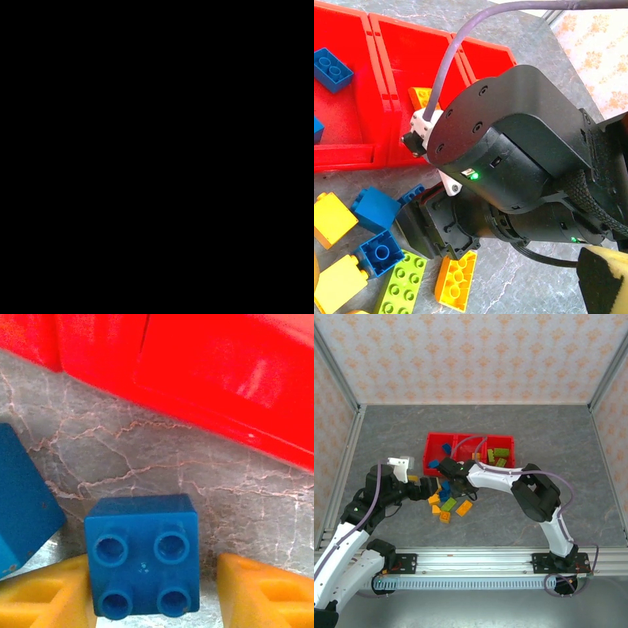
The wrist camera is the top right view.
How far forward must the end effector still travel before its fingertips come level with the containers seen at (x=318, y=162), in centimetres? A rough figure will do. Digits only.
16
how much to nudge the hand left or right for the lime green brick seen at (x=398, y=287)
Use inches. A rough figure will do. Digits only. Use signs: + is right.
-2
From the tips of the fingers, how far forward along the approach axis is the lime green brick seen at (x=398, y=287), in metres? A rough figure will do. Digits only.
0.11
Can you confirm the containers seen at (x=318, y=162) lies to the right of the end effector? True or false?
False
